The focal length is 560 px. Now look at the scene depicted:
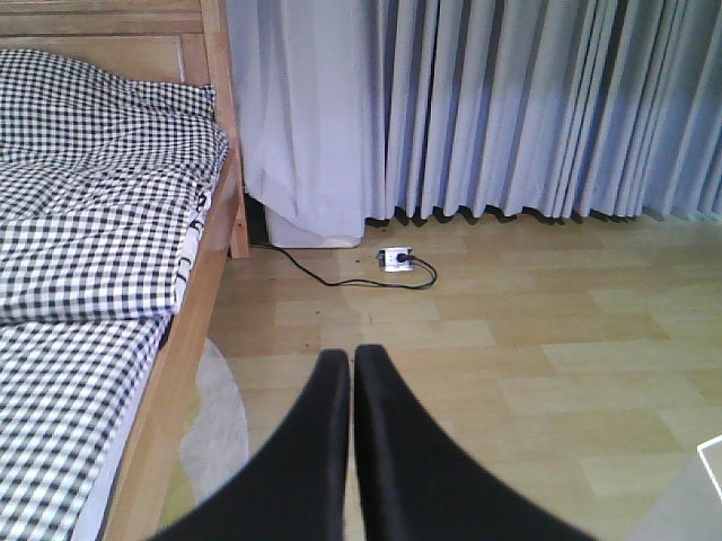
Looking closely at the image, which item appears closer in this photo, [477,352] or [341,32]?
[477,352]

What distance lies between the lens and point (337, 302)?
1.740 meters

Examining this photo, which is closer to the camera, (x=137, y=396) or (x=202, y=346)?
(x=137, y=396)

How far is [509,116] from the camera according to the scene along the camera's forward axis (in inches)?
79.53

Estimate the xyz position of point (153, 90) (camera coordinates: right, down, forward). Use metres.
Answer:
(-0.563, -0.447, 1.608)

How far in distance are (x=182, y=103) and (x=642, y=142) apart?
63.02 inches

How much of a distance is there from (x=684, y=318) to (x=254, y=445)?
1.308m

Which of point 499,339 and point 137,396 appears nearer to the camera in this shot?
point 137,396

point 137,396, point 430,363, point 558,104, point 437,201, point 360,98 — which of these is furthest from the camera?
point 437,201

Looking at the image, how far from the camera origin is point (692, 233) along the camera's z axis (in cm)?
215.0

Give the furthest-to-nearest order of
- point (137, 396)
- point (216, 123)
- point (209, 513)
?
point (216, 123) > point (137, 396) > point (209, 513)

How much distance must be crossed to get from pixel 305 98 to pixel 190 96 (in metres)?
0.349

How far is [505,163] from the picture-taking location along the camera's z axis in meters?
2.119

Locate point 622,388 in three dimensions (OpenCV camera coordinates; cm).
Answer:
(68.9, 36.0, 143.6)

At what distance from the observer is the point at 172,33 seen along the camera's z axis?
158.6 cm

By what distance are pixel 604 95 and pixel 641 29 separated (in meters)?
0.230

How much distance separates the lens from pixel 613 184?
2.129 m

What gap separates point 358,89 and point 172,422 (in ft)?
3.935

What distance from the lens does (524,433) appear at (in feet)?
4.283

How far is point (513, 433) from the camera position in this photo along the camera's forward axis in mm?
1305

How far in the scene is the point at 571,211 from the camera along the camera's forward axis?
2.248 m

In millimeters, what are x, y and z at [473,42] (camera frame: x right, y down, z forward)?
(403, -675, 1855)

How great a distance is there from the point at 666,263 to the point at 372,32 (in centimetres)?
127.7
